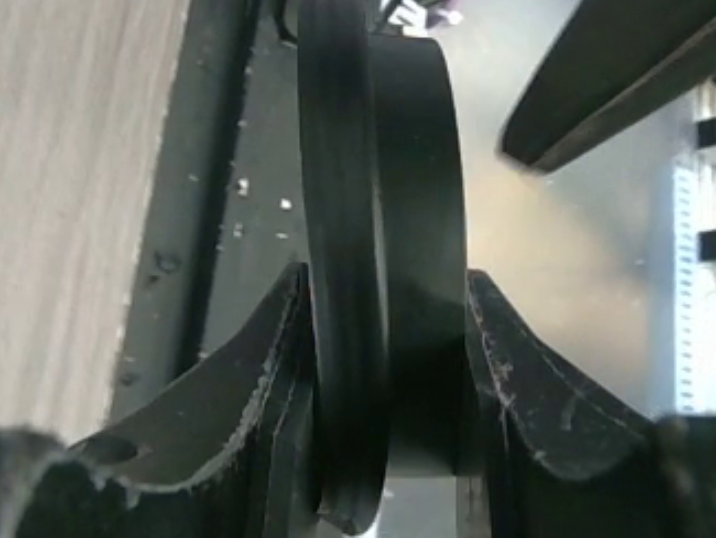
How far from the camera would you say pixel x=302, y=369 is? (in cm) Leave out the unit. Answer: 11.0
How far is pixel x=269, y=325 from me, looking through this camera? (in cm) Leave out the unit. Answer: 11.2
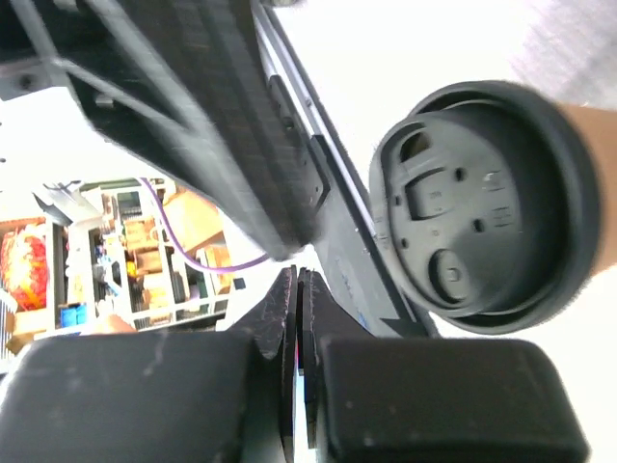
How far from the camera would you say pixel x=299, y=19 is? (in cm) Leave out the unit. Answer: 43.0
How far is pixel x=18, y=336 from me, looking through this camera? (in cm) Leave out the unit. Answer: 303.5
